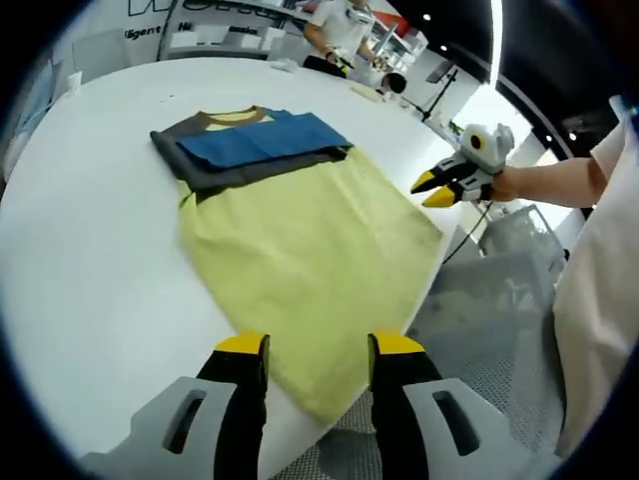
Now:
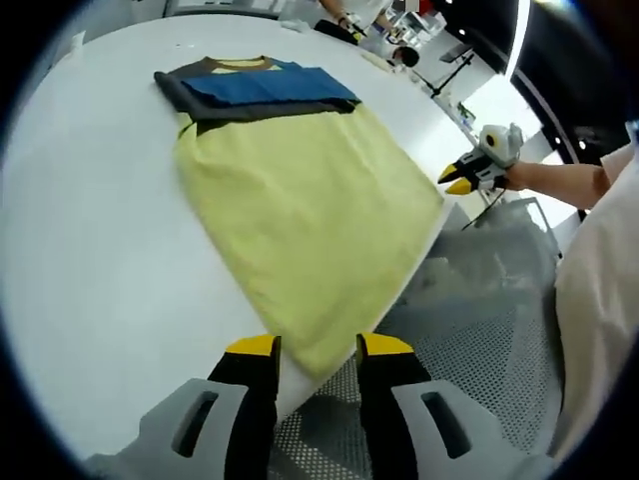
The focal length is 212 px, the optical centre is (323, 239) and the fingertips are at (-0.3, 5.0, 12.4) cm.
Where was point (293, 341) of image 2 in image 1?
[301, 393]
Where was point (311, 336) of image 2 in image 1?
[317, 388]
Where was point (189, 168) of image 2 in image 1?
[192, 244]
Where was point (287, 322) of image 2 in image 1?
[293, 378]
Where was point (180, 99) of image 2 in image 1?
[176, 164]
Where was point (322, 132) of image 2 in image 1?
[317, 187]
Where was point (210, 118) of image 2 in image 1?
[207, 187]
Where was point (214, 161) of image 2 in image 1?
[215, 235]
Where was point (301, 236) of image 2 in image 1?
[303, 299]
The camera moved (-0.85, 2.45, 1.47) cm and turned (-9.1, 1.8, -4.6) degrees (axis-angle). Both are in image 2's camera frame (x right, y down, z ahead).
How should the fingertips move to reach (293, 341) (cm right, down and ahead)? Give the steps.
Match in image 1: (301, 393)
Lens distortion: too large to triangulate
Estimated depth ≈ 13.2 cm
Right of the camera ≈ -2.1 cm
Down from the camera ≈ 6.9 cm
Offset = (right, down, depth) − fingertips = (-2.1, 6.9, 13.2) − (-0.3, 5.0, 12.4) = (-1.8, 1.9, 0.8) cm
Between the fingers? no
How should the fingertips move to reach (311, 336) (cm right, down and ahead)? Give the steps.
Match in image 1: (317, 388)
Lens distortion: too large to triangulate
Estimated depth ≈ 14.0 cm
Right of the camera ≈ -0.9 cm
Down from the camera ≈ 6.8 cm
Offset = (right, down, depth) − fingertips = (-0.9, 6.8, 14.0) − (-0.3, 5.0, 12.4) = (-0.6, 1.8, 1.6) cm
Between the fingers? no
